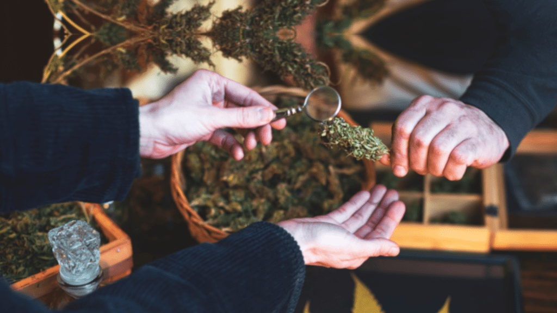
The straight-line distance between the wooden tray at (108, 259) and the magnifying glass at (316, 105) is 33 cm.
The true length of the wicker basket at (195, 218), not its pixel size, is 25 cm.
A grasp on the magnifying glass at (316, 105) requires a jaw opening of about 4 cm.
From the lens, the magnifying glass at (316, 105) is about 73 cm away.
